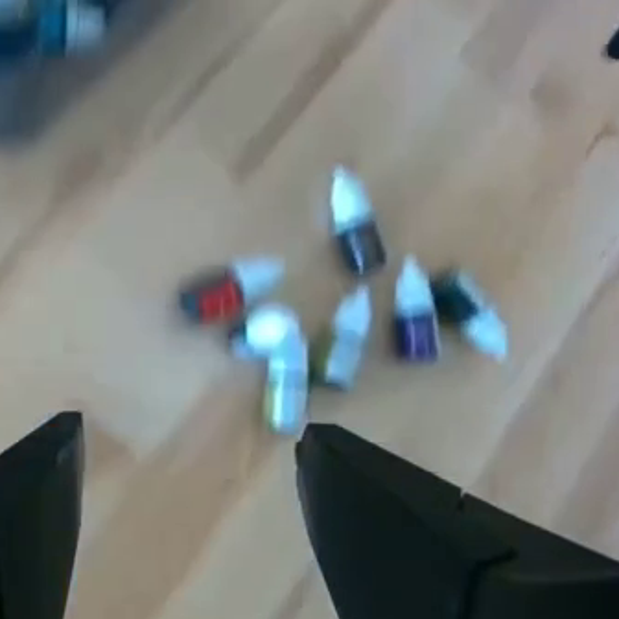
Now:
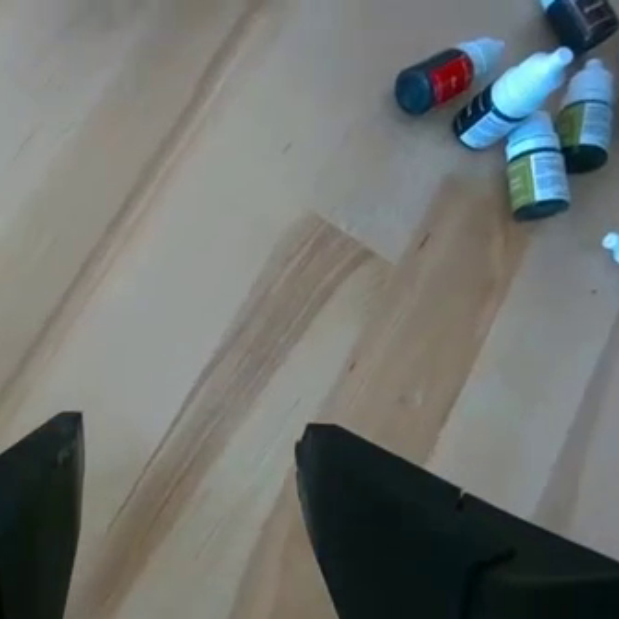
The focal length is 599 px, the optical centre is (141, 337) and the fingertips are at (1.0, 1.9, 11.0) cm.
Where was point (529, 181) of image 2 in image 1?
[271, 404]
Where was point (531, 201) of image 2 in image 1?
[273, 420]
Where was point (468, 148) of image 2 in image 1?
[236, 359]
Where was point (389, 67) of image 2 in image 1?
[174, 272]
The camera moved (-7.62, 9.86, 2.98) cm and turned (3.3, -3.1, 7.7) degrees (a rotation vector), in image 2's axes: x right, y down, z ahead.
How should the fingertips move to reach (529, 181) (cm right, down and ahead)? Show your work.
Match in image 1: (271, 404)
Lens distortion: small
With the camera's turn undone = (271, 404) rotated by (-3.3, 3.1, -7.7) degrees = (317, 420)
Disparity in y = 420 - 181 = 239 px
Pixels from centre = 420 - 337 = 83 px
Depth = (focal length * move down - pixels from centre * move ahead) / disparity = (599 * 9.86 - 83 * 2.98) / 239 = (5906.14 - 247.34) / 239 = 5658.8 / 239 = 23.7 cm
Right of the camera ~ 15.6 cm
Down from the camera ~ -6.2 cm
Offset = (right, down, depth) - fingertips = (15.6, -6.2, 23.7) - (1.0, 1.9, 11.0) = (14.6, -8.1, 12.7) cm
Between the fingers? no
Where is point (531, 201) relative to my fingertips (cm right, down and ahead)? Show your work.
Match in image 1: (273, 420)
Lens distortion: small
With the camera's turn undone = (273, 420) rotated by (-3.3, 3.1, -7.7) degrees = (321, 436)
Disparity in y = 436 - 201 = 235 px
Pixels from centre = 436 - 337 = 99 px
Depth = (focal length * move down - pixels from centre * move ahead) / disparity = (599 * 9.86 - 99 * 2.98) / 235 = (5906.14 - 295.02) / 235 = 5611.12 / 235 = 23.9 cm
Right of the camera ~ 15.8 cm
Down from the camera ~ -5.5 cm
Offset = (right, down, depth) - fingertips = (15.8, -5.5, 23.9) - (1.0, 1.9, 11.0) = (14.8, -7.4, 12.9) cm
Between the fingers? no
